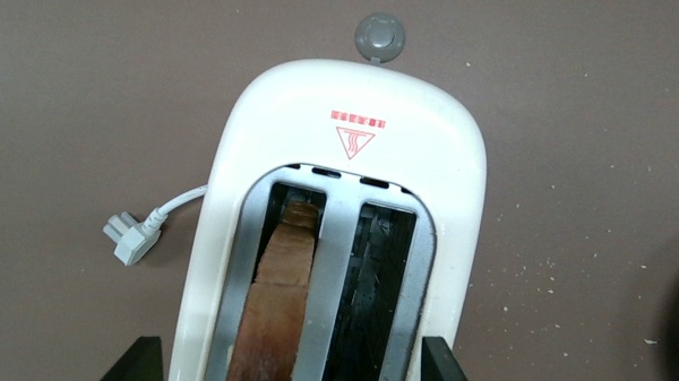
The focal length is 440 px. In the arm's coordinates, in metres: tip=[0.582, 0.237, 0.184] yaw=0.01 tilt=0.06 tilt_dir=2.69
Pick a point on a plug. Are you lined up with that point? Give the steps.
Plug: pixel (134, 236)
Going straight down, the gripper lands at: (293, 345)
Gap right in the picture ≈ -0.143 m
Gap up in the picture ≈ 0.010 m
Picture right, in the arm's axes = (cos(yaw), sin(yaw)) = (cos(0.01), sin(0.01)) = (1.000, 0.010)
Picture up, in the arm's axes = (-sin(yaw), cos(yaw)) = (-0.010, 1.000)
Move = gap right * picture right + gap up * picture up = -0.143 * (1.000, 0.010) + 0.010 * (-0.010, 1.000) = (-0.143, 0.009) m
New position = tip + move = (0.582, 0.237) + (-0.143, 0.009) = (0.439, 0.246) m
Distance to move = sqrt((-0.143)^2 + 0.009^2) = 0.143 m
Lined up (within 0.02 m)? 0.143 >= 0.02, so no
